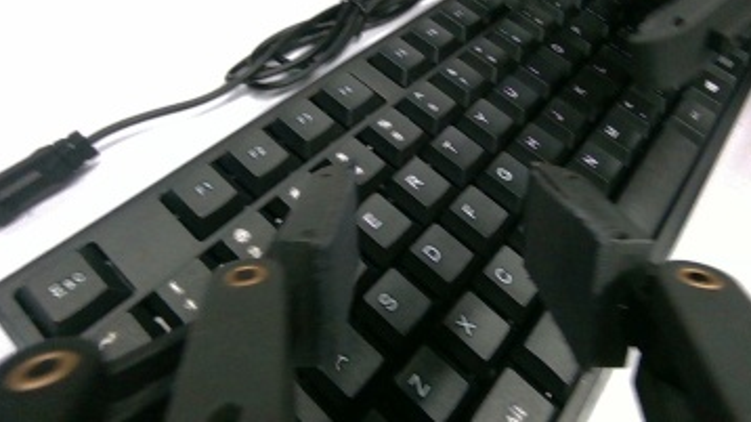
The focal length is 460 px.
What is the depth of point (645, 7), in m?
0.22
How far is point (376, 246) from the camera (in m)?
0.13
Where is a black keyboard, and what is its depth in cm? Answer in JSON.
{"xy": [494, 89], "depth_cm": 17.0}
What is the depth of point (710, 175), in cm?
17.1
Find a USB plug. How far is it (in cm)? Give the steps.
Location: (9, 192)
Edges: (11, 167), (31, 204)
Size in the image = √((31 - 11)² + (204 - 167)²) = 42 px
Actual size ≈ 1.3 cm
Distance from the camera = focal length · actual size / size in the image = 460 · 1.3 / 42 = 14.2 cm
